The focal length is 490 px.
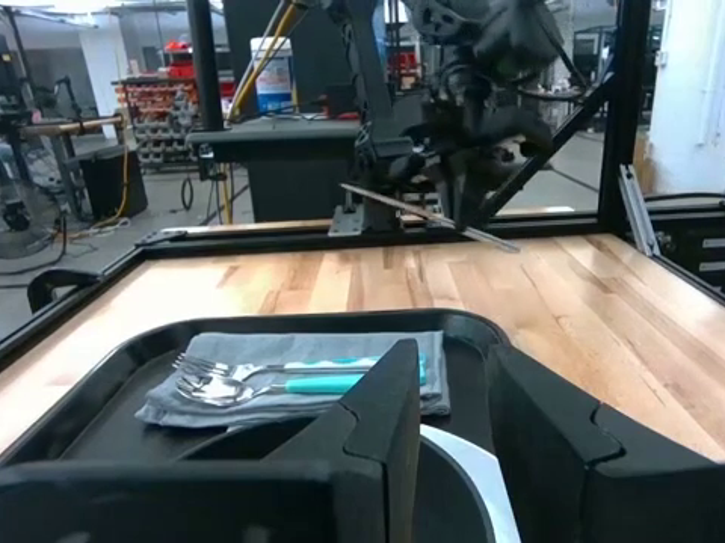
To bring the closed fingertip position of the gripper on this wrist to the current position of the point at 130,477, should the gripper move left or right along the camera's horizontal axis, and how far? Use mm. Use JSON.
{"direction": "left", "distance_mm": 37}

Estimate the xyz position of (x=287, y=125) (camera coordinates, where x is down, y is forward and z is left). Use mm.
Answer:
(-307, 1052, 155)

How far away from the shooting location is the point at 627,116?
26.20 inches

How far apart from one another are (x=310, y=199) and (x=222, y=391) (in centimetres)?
98.4

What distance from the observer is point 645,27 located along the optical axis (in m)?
0.62

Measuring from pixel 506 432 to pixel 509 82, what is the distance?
442 millimetres

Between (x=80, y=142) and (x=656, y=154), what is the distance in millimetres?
4453

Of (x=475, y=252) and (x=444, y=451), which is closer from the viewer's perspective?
(x=444, y=451)

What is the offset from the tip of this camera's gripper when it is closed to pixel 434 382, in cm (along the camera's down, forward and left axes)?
(6.8, 27.8, -3.7)

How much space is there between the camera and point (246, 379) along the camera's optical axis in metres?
0.40

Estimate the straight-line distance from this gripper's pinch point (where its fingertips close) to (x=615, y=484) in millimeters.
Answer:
58

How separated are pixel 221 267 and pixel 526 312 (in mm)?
413

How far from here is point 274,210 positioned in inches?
53.17

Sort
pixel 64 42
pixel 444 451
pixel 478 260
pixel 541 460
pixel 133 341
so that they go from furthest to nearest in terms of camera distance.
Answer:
pixel 64 42, pixel 478 260, pixel 133 341, pixel 444 451, pixel 541 460

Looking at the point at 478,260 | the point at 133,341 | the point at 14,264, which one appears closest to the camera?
the point at 133,341

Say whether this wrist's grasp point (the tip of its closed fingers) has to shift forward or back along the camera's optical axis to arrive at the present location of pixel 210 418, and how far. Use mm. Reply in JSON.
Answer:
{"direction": "forward", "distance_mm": 264}

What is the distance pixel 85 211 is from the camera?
12.227ft

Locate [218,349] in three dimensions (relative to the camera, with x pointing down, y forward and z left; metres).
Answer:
(0.068, 0.443, 0.126)

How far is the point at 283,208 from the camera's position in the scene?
1.35 meters

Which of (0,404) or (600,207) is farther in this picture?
(600,207)

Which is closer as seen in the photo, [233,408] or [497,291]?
[233,408]

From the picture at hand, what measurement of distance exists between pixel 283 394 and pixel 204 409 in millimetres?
59

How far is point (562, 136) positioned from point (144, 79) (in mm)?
4459

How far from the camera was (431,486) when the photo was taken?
0.27 meters

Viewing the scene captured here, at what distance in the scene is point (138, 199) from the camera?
152.71 inches

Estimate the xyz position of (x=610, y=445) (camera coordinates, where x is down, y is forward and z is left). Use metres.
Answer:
(0.022, 0.059, -0.032)

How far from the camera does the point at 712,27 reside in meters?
2.94
